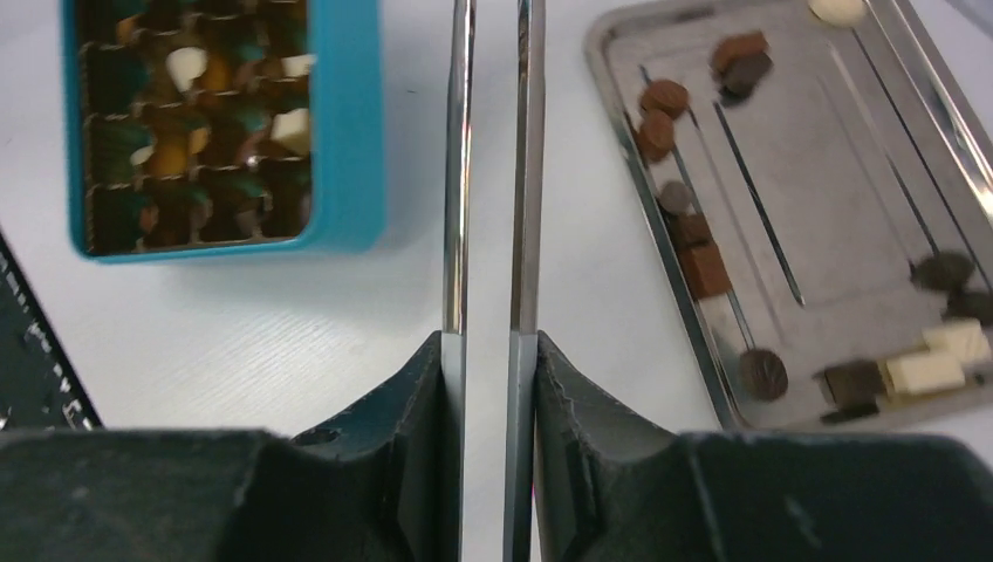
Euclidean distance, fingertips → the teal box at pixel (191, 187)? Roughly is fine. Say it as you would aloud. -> two hundred thirty millimetres
